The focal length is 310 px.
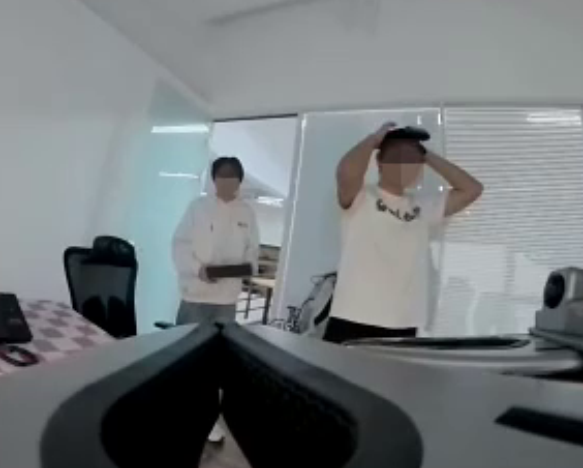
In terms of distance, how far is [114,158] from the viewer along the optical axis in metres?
1.91

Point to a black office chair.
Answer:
[104, 272]

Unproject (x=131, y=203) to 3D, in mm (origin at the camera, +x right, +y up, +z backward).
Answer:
(-1176, 194, -2106)

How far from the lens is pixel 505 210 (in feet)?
6.77

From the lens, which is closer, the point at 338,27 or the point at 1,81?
the point at 1,81

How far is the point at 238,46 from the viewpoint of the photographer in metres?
2.78

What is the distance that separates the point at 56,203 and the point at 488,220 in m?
2.83

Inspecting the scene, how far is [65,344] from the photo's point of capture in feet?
2.61

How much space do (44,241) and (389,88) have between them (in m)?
2.71

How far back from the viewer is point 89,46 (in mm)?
1536

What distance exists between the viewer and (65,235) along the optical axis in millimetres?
1657

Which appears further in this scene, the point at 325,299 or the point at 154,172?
the point at 154,172

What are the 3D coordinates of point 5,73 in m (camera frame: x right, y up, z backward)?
(-1.517, 0.817, -1.081)

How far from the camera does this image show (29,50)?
1173 millimetres

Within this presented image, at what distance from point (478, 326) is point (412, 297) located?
45.74 inches

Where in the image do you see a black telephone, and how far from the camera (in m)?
[3,315], 0.664 m

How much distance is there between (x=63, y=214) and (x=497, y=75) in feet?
10.60

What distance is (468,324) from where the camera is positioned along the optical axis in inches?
83.22

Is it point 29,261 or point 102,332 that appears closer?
point 102,332
